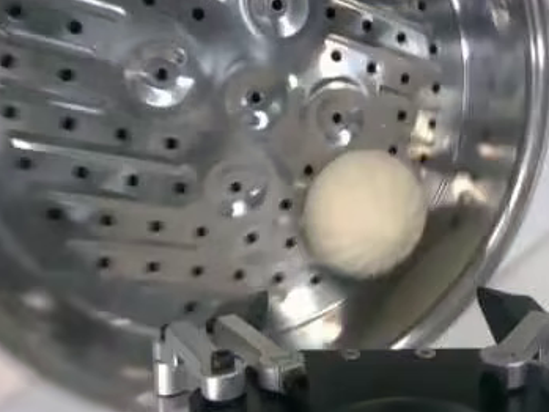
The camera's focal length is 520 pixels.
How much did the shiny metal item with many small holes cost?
The photo doesn't show its price, so I can't tell.

How far is the baozi at (x=365, y=213) from the spot at pixel (x=408, y=279)?
Roughly 6.5 centimetres.

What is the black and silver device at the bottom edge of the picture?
A gripper

Where along the depth axis is the baozi at (x=365, y=213), counting from the camera?
Estimated at 29.5 centimetres.

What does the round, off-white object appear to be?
It appears to be a bun, such as a baozi, or a ball of dough.

